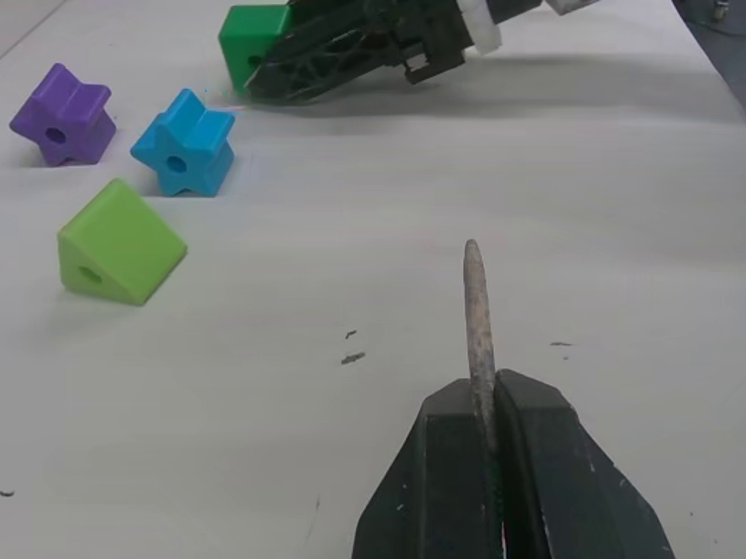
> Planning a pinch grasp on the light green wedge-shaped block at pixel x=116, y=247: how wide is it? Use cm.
3.7
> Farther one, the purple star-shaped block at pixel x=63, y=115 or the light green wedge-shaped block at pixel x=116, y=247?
purple star-shaped block
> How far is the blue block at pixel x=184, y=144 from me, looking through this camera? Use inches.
8.3
